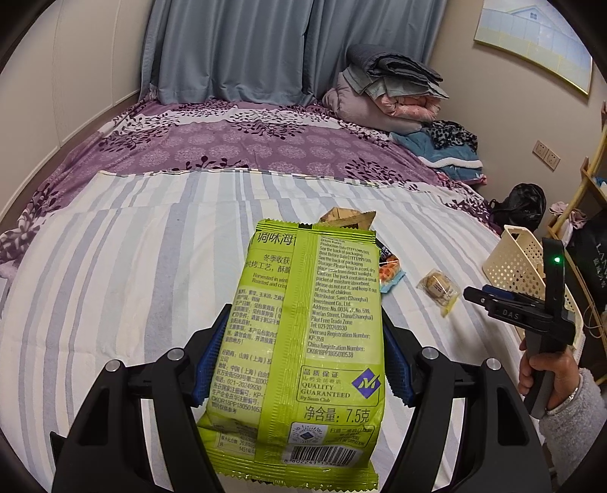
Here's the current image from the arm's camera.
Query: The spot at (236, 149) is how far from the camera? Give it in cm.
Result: roughly 67.4 cm
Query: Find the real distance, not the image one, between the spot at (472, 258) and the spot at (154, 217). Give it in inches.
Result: roughly 24.0 in
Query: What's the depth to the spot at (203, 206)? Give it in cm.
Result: roughly 36.7 cm
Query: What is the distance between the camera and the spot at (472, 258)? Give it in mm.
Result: roughly 395 mm
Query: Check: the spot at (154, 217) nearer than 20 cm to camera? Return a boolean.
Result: false
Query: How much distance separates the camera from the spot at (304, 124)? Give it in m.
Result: roughly 0.994 m
